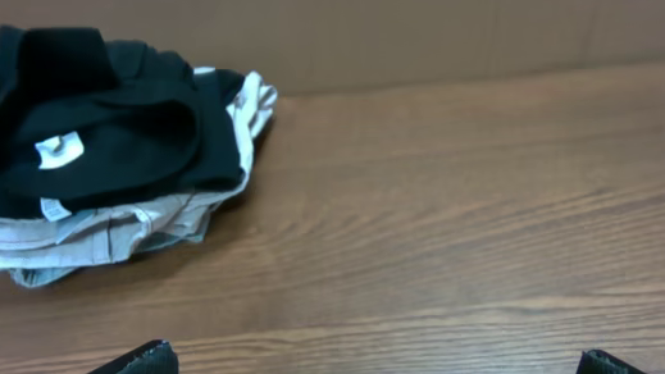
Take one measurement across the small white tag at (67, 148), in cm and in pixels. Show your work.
Physical size: about 2.9 cm
Opposite edges: (42, 157), (82, 144)
Size in pixels = sqrt((82 - 42)^2 + (157 - 144)^2) = 42 px
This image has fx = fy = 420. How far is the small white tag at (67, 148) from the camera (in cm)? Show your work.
Distance from the camera = focal length * physical size / size in pixels = 420 * 2.9 / 42 = 29.0 cm
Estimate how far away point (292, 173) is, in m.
0.48
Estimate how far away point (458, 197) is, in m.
0.44
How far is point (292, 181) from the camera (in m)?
0.47
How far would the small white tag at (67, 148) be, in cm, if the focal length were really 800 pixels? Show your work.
Distance from the camera = focal length * physical size / size in pixels = 800 * 2.9 / 42 = 55.2 cm
